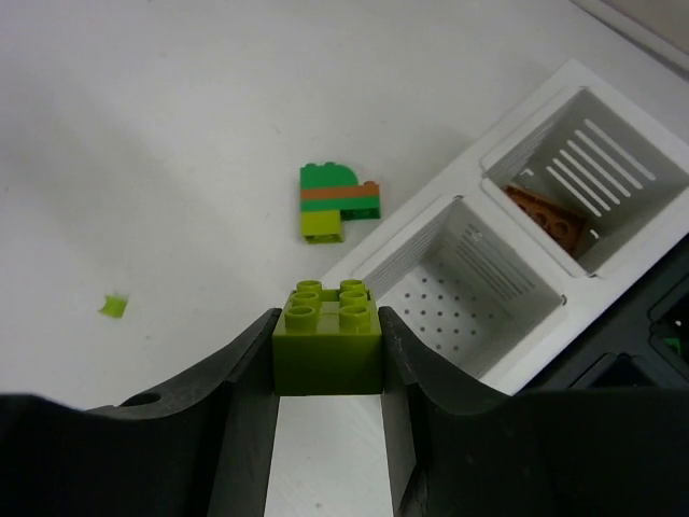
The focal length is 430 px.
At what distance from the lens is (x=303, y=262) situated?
362mm

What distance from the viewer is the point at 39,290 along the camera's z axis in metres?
0.387

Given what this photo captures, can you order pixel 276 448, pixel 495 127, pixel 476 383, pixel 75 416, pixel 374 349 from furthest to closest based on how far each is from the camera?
pixel 276 448 → pixel 495 127 → pixel 374 349 → pixel 476 383 → pixel 75 416

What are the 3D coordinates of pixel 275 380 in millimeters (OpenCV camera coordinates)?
(-20, 34, 120)

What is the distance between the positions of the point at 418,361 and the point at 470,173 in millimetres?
157

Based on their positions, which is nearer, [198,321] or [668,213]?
[668,213]

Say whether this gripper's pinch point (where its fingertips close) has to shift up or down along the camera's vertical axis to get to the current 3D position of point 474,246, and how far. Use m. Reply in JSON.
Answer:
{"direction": "up", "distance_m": 0.029}

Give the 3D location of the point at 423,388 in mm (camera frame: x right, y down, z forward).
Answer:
(14, 23, 78)

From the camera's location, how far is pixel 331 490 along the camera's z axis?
32.4 centimetres

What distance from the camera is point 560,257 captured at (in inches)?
8.29

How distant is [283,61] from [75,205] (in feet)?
0.788

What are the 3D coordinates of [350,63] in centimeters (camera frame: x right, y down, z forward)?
(0.3, -18.5, 39.6)

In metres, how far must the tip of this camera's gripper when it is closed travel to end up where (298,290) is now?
0.022

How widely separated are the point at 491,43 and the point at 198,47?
282 millimetres

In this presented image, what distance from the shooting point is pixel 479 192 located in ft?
0.732

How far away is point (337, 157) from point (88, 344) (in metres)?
0.274

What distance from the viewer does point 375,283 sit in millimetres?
256

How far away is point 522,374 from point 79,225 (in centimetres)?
39.6

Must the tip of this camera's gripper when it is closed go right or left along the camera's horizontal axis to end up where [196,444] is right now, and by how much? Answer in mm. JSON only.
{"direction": "left", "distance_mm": 16}

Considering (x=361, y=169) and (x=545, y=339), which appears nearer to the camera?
(x=545, y=339)

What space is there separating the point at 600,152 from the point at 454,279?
12.5 centimetres

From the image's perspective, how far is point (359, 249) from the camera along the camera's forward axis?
0.226 metres

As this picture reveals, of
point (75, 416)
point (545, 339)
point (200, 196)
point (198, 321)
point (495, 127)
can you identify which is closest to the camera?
point (75, 416)

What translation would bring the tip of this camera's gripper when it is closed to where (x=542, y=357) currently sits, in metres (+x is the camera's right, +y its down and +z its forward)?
(0.099, 0.027, 0.054)

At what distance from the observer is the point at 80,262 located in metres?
0.388

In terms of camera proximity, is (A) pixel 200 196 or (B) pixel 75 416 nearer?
(B) pixel 75 416

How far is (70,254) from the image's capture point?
391 millimetres
